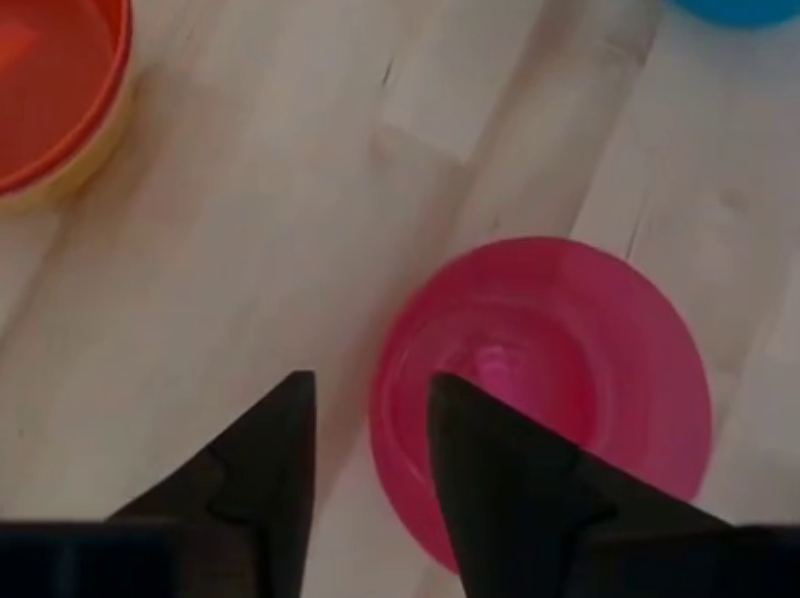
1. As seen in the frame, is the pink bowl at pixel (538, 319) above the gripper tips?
yes
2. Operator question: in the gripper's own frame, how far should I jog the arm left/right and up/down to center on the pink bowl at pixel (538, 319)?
right 7.6 cm, then down 3.8 cm
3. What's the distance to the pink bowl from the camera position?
approx. 25.0 cm
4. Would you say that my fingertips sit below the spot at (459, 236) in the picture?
yes
